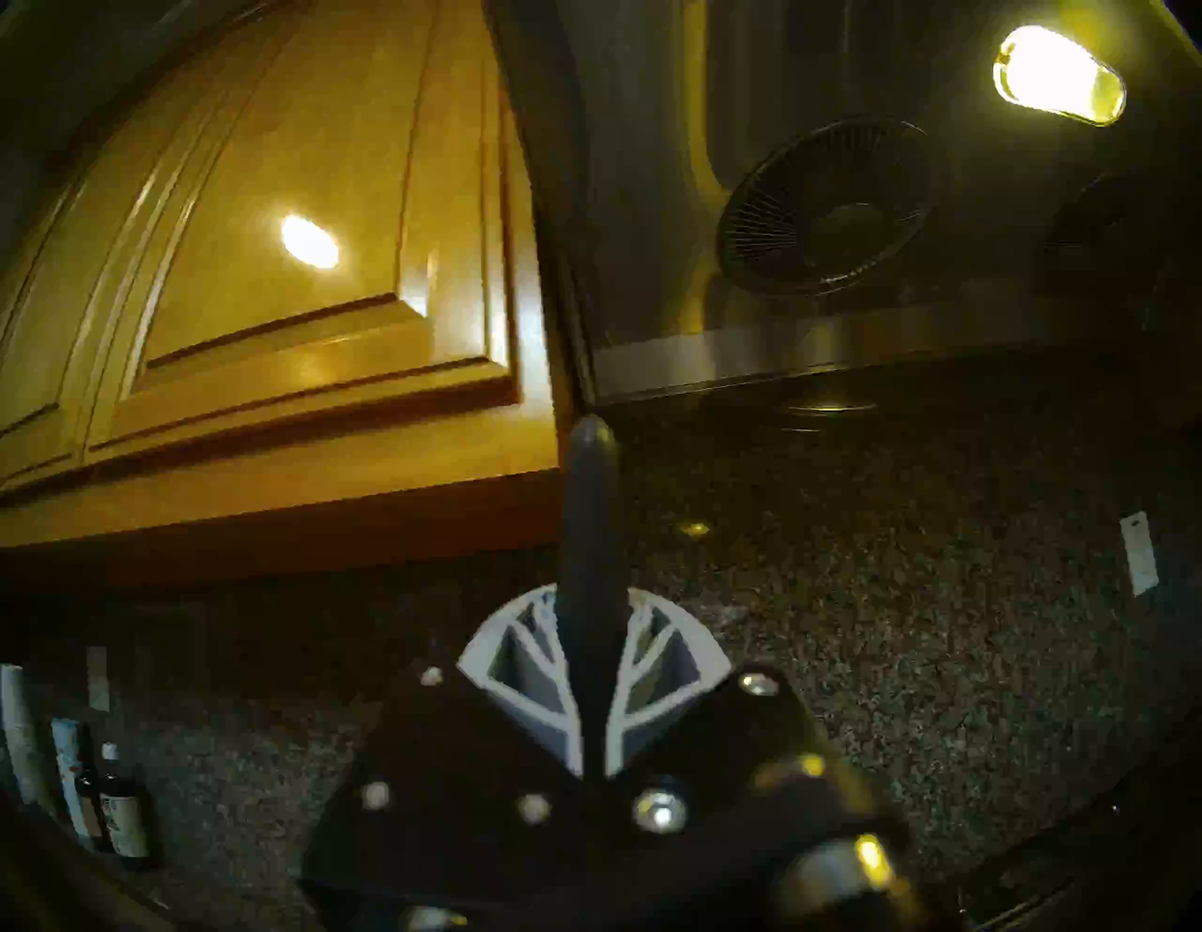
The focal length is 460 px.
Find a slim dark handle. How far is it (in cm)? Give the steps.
Pixel: (590, 597)
Opposite edges: (556, 599), (627, 595)
Span in the image = √((627 - 556)² + (599 - 595)²) = 71 px
Actual span ≈ 1.6 cm
Depth = focal length × actual span / span in the image = 460 × 1.6 / 71 = 10.4 cm
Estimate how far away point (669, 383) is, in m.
0.548
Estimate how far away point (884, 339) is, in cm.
52.2
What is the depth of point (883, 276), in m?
0.459
